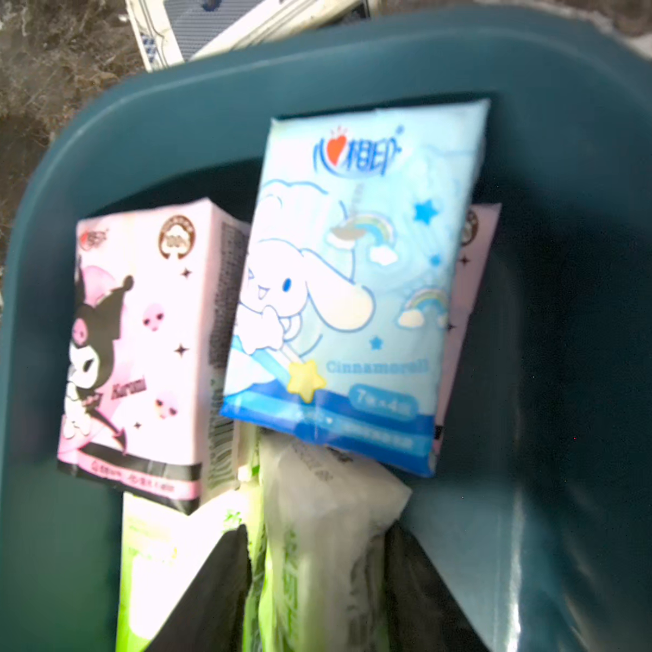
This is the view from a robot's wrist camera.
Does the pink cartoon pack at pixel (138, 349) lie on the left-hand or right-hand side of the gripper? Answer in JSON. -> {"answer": "left"}
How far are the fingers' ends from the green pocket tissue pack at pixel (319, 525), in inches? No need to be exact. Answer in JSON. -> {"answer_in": 1}
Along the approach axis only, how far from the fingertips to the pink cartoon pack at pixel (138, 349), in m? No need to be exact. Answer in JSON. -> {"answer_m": 0.02}
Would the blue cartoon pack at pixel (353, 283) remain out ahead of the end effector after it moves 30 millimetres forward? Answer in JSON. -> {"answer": false}
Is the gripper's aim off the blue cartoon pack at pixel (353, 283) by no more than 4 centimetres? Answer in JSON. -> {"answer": false}
